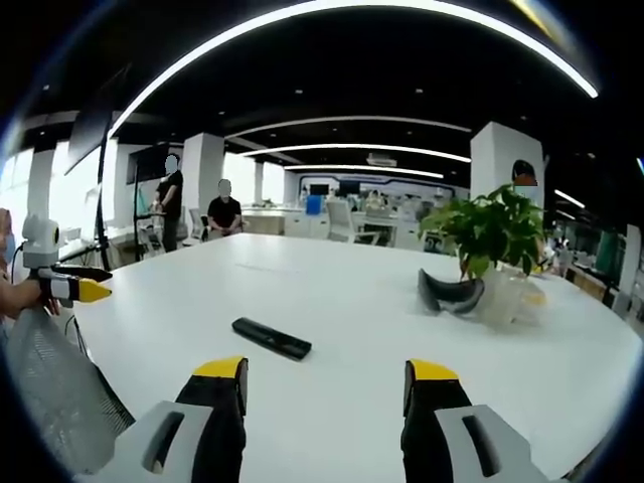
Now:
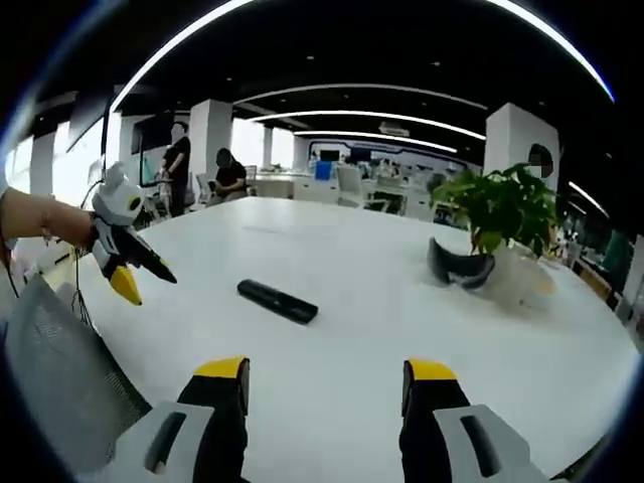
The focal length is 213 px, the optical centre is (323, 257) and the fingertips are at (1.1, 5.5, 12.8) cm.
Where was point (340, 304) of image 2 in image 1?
[334, 339]
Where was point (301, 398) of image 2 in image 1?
[297, 430]
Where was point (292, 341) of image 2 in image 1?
[286, 377]
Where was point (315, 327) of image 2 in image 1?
[309, 363]
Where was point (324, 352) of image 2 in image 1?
[319, 386]
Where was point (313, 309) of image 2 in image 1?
[306, 345]
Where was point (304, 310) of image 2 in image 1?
[297, 346]
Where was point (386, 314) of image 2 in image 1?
[379, 346]
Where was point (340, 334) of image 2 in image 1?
[334, 368]
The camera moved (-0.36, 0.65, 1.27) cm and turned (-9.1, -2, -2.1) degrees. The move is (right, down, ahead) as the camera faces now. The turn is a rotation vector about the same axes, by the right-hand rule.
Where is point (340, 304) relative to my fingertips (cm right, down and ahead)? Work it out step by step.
Same point in image 1: (334, 339)
Lens distortion: small
Corrected for the turn = (334, 339) rotated by (9.1, 2, 2.1) degrees = (339, 303)
Disparity in x = 339 - 340 = -1 px, too small to triangulate
Depth ≈ 34.9 cm
Right of the camera ≈ 2.9 cm
Down from the camera ≈ 7.8 cm
From the fingertips = (right, down, depth) - fingertips = (2.9, 7.8, 34.9) - (1.1, 5.5, 12.8) = (1.8, 2.3, 22.1) cm
Between the fingers? no
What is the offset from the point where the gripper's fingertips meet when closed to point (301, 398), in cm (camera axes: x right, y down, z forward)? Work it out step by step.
Same point in image 1: (297, 430)
Lens distortion: too large to triangulate
Depth ≈ 18.8 cm
Right of the camera ≈ -2.3 cm
Down from the camera ≈ 14.9 cm
From the fingertips = (right, down, depth) - fingertips = (-2.3, 14.9, 18.8) - (1.1, 5.5, 12.8) = (-3.4, 9.4, 6.0) cm
Between the fingers? no
